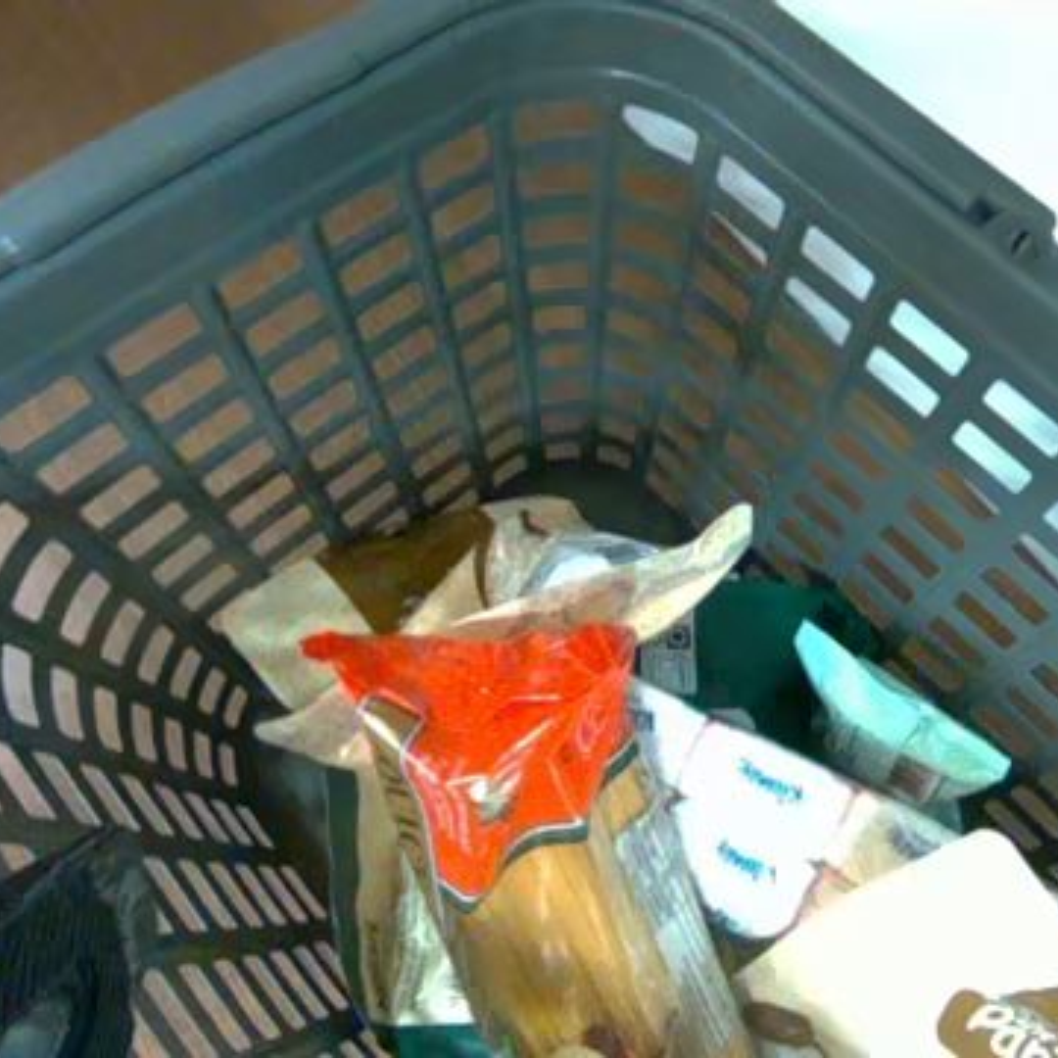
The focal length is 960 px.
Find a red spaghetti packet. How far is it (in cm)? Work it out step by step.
Pixel: (501, 715)
Edge pixels: (468, 641), (474, 903)
Size in the image = √((474 − 468)² + (903 − 641)²) = 262 px
Physical size ≈ 6.4 cm
Depth = focal length × physical size / size in the image = 960 × 6.4 / 262 = 23.5 cm
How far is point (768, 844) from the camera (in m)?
0.282
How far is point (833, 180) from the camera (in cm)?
27.8
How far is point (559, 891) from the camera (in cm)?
23.8
